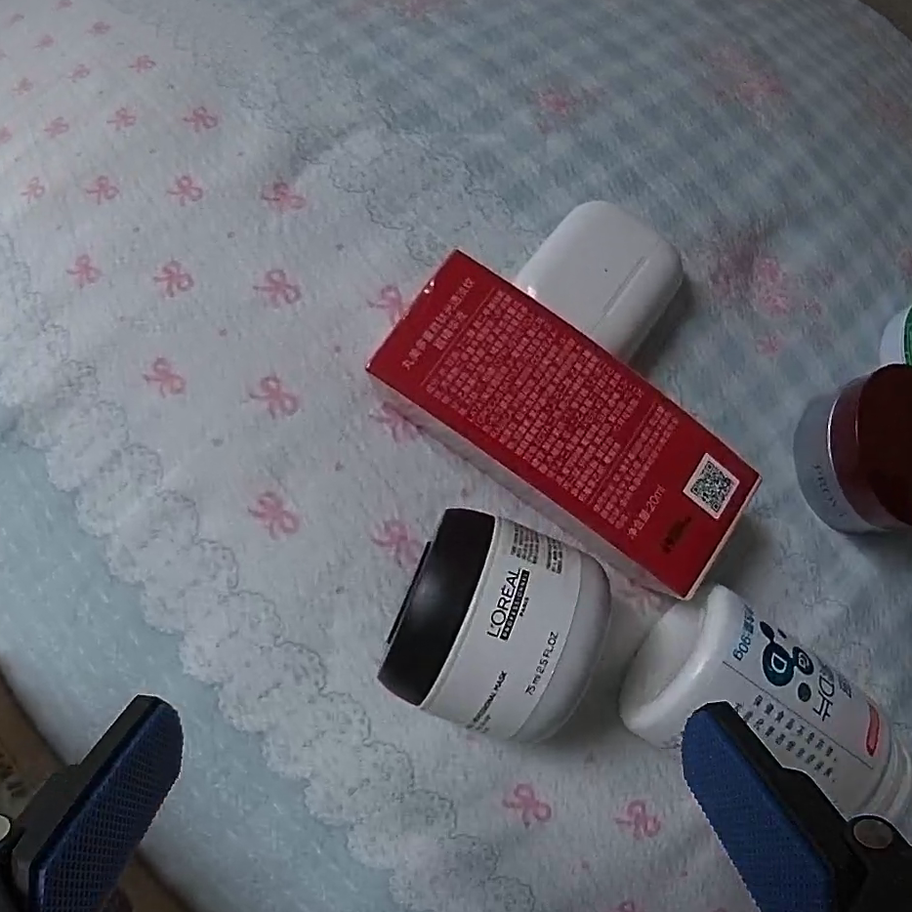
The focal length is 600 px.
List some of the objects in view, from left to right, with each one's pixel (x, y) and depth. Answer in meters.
1. red box: [476, 362], 0.145 m
2. white jar with black lid: [499, 630], 0.133 m
3. white plastic bottle: [713, 646], 0.140 m

